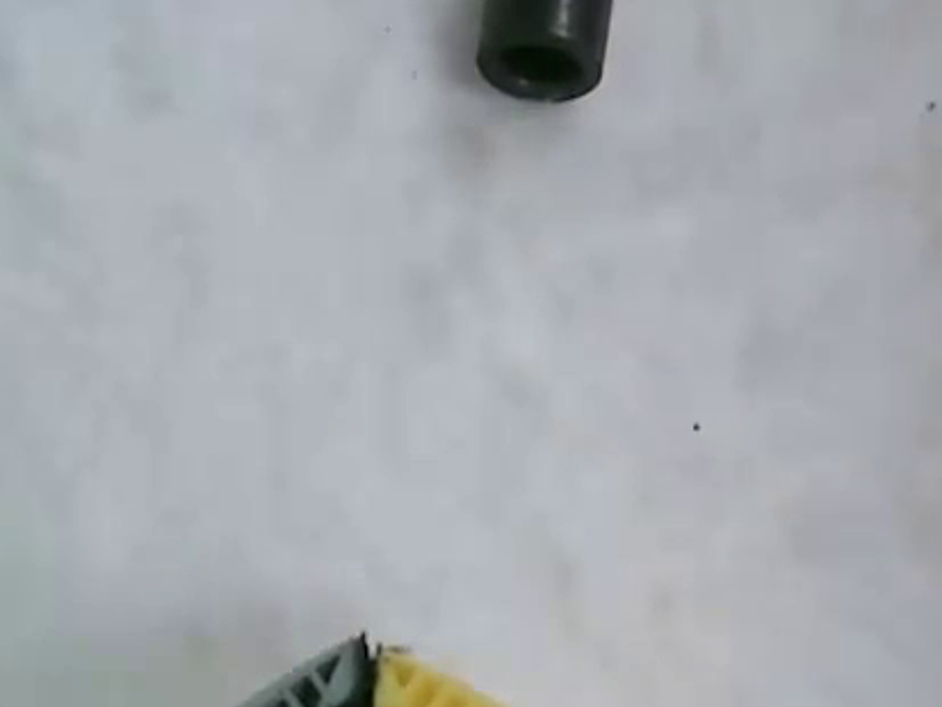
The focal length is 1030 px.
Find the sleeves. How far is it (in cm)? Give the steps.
Location: (548, 23)
Edges: (481, 9), (610, 26)
Apparent span = sqrt((610 - 481)^2 + (26 - 9)^2) = 130 px
Physical span: about 1.9 cm
Depth = focal length * physical span / apparent span = 1030 * 1.9 / 130 = 15.1 cm
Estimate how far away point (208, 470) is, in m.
0.155
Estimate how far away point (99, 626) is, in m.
0.153
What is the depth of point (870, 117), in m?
0.157
